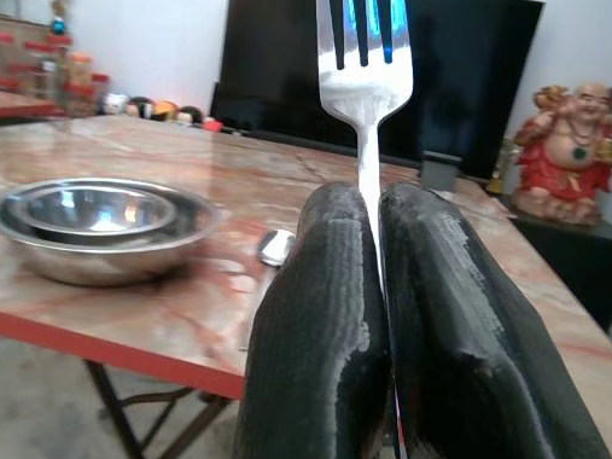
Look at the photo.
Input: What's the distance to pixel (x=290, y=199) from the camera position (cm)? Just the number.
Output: 66
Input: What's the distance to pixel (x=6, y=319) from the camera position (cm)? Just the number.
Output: 30
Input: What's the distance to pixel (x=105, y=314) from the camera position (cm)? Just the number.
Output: 32
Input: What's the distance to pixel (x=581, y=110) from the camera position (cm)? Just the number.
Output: 150
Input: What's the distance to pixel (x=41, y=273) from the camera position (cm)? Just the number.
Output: 34
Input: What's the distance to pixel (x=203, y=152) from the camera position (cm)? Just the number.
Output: 87
